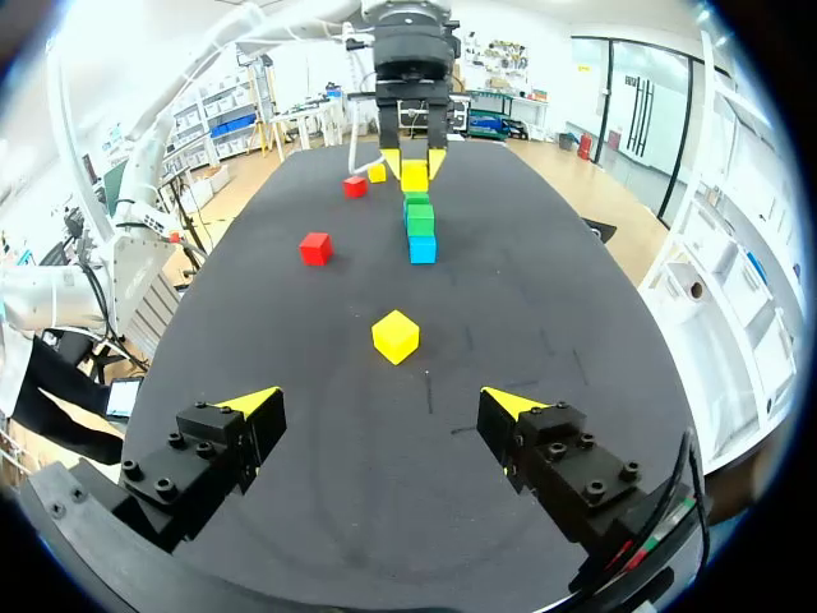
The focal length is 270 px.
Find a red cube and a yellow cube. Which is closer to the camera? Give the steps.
Red cube: pixel (315, 248), depth ≈ 32.0 cm
Yellow cube: pixel (396, 335), depth ≈ 22.4 cm
Comparison: 22.4 < 32.0
Closer: yellow cube
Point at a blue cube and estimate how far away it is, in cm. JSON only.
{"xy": [421, 245], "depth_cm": 31.5}
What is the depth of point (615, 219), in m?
1.822
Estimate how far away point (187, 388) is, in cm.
22.1
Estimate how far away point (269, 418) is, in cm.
8.6
